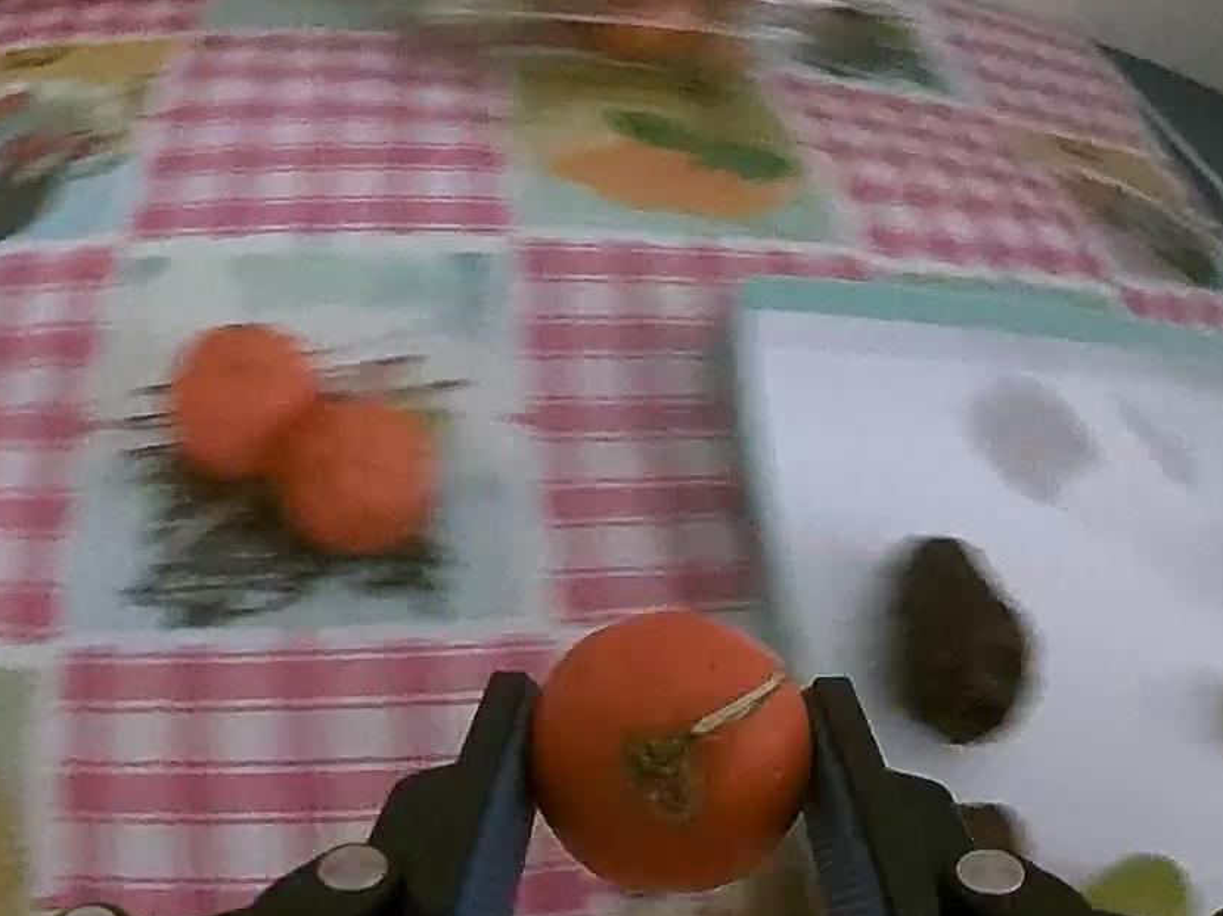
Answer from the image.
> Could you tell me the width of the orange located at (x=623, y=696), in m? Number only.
0.032
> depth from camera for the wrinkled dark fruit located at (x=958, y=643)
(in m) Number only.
0.202
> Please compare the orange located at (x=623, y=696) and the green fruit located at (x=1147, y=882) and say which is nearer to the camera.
orange
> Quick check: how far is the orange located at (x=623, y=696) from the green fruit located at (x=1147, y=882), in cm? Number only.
17.4
